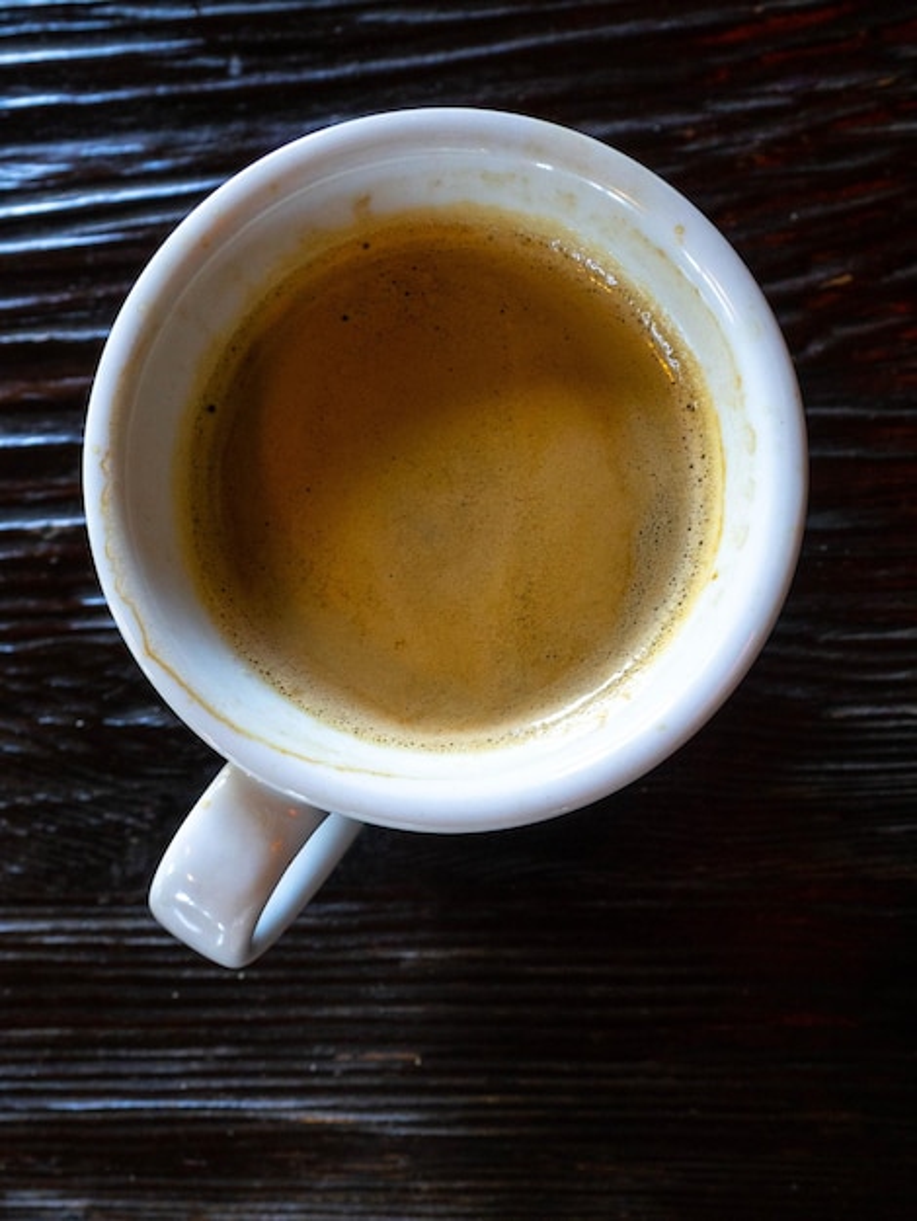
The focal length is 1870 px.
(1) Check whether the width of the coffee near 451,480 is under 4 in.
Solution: Yes.
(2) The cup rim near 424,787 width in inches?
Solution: Around 3.2 in.
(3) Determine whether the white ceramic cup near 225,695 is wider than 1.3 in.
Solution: Yes.
